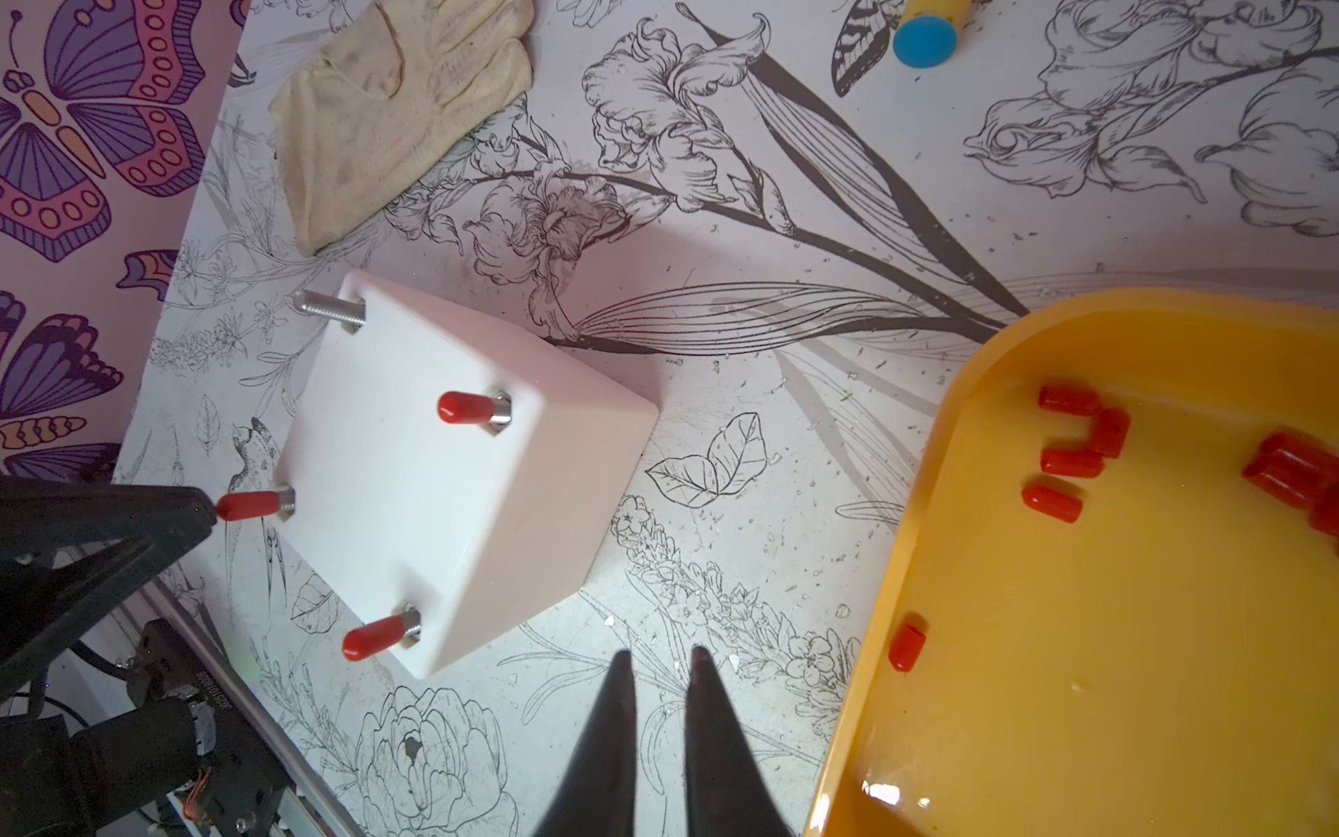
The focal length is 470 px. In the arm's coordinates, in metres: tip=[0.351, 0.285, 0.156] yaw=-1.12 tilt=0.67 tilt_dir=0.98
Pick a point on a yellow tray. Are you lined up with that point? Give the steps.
Yellow tray: at (935, 464)
Where the gripper would land, going straight down: (770, 553)
Error right in the image ≈ 0.063 m
Error up in the image ≈ 0.040 m
Image right, in the arm's axes = (cos(yaw), sin(yaw)) = (cos(-1.12), sin(-1.12)) = (0.436, -0.900)
Image up, in the arm's axes = (-sin(yaw), cos(yaw)) = (0.900, 0.436)
Move = error right × image right + error up × image up = 0.063 × (0.436, -0.900) + 0.040 × (0.900, 0.436) = (0.063, -0.039) m
Goal = tip + move = (0.351, 0.285) + (0.063, -0.039) = (0.414, 0.246) m
Length of the move = √(0.063² + (-0.039)²) = 0.074 m
Lined up (within 0.02 m)? 0.074 ≥ 0.02, so no
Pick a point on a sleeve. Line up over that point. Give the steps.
Sleeve: at (246, 504)
Where the gripper would land, going straight down: (770, 553)
Error right in the image ≈ -0.176 m
Error up in the image ≈ 0.024 m
Image right, in the arm's axes = (cos(yaw), sin(yaw)) = (cos(-1.12), sin(-1.12)) = (0.436, -0.900)
Image up, in the arm's axes = (-sin(yaw), cos(yaw)) = (0.900, 0.436)
Move = error right × image right + error up × image up = -0.176 × (0.436, -0.900) + 0.024 × (0.900, 0.436) = (-0.055, 0.169) m
Goal = tip + move = (0.351, 0.285) + (-0.055, 0.169) = (0.296, 0.454) m
Length of the move = √((-0.055)² + 0.169²) = 0.178 m
Already lined up (within 0.02 m)? 0.178 ≥ 0.02, so no
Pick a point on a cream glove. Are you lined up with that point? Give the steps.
Cream glove: at (391, 109)
Where the gripper would land, going straight down: (770, 553)
Error right in the image ≈ -0.254 m
Error up in the image ≈ 0.271 m
Image right, in the arm's axes = (cos(yaw), sin(yaw)) = (cos(-1.12), sin(-1.12)) = (0.436, -0.900)
Image up, in the arm's axes = (-sin(yaw), cos(yaw)) = (0.900, 0.436)
Move = error right × image right + error up × image up = -0.254 × (0.436, -0.900) + 0.271 × (0.900, 0.436) = (0.133, 0.347) m
Goal = tip + move = (0.351, 0.285) + (0.133, 0.347) = (0.484, 0.632) m
Length of the move = √(0.133² + 0.347²) = 0.372 m
Lined up (within 0.02 m)? 0.372 ≥ 0.02, so no
